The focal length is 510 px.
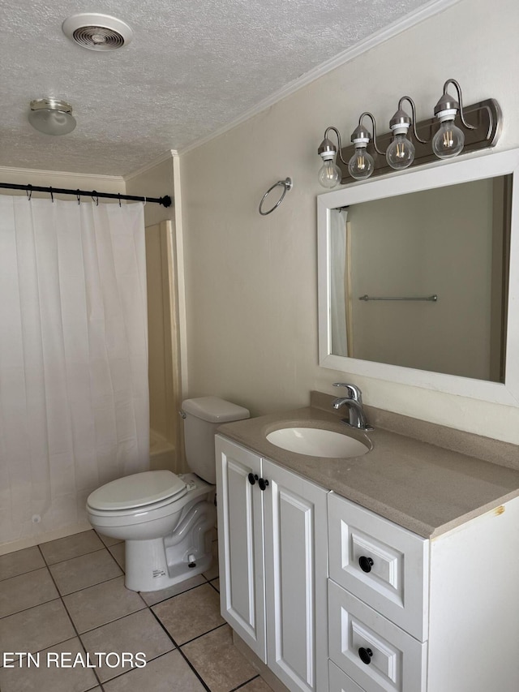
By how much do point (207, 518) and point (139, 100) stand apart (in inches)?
76.5

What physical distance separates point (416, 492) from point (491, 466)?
30cm

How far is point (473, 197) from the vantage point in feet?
4.68

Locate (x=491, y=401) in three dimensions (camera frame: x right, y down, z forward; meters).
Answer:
(0.65, 0.16, 1.42)

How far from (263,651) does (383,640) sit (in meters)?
0.65

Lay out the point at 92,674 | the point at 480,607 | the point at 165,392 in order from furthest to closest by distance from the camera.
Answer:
the point at 165,392 > the point at 92,674 > the point at 480,607

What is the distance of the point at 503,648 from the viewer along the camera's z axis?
4.37ft

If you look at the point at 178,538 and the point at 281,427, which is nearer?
the point at 281,427

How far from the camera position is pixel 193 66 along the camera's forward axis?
5.96 feet

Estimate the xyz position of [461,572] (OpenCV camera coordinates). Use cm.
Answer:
(46, 52, 116)

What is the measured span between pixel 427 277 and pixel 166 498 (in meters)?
1.45

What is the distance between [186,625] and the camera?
209 cm

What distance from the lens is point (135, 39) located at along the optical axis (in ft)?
5.29

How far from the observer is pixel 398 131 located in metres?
1.45

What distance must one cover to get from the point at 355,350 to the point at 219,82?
3.79 ft

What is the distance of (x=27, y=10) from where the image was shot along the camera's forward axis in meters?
1.42

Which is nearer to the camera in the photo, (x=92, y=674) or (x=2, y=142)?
(x=92, y=674)

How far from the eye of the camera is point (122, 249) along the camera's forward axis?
9.40ft

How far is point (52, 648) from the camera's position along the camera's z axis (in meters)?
1.99

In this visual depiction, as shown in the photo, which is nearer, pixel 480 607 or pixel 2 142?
pixel 480 607

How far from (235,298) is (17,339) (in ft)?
3.83

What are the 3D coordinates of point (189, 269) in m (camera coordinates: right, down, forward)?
(-0.41, -0.44, 2.95)

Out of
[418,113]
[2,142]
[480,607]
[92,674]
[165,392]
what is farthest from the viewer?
[165,392]
